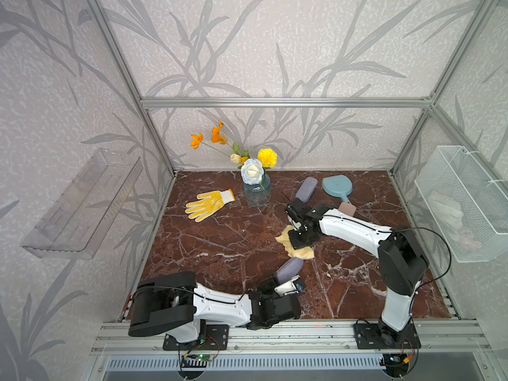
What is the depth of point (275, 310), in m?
0.617
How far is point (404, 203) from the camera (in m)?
1.156
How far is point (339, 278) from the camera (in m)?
0.878
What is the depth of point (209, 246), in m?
0.964
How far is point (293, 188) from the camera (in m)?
1.163
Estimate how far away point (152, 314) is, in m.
0.428
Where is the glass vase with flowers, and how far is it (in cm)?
(257, 183), 78.6 cm
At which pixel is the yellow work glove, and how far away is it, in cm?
(207, 203), 109.5 cm
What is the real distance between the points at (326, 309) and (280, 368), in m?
0.231
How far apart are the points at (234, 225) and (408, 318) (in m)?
0.692
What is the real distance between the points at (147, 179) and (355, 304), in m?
0.998
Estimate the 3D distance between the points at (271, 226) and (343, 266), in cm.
33.2
